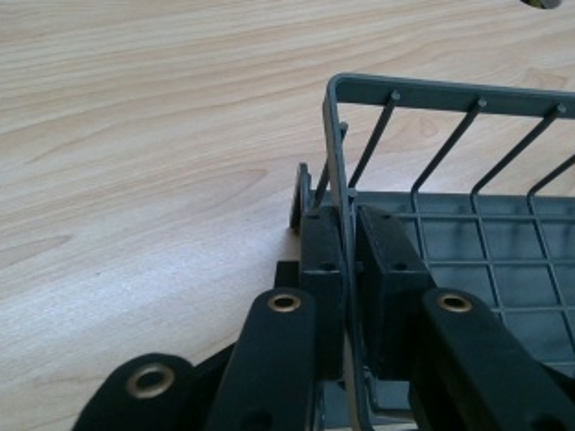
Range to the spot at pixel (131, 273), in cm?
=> 18.7
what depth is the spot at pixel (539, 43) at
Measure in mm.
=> 290
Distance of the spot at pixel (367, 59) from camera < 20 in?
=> yes
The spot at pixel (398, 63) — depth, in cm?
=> 26.4
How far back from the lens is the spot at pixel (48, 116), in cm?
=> 21.9
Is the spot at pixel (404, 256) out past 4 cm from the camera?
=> yes
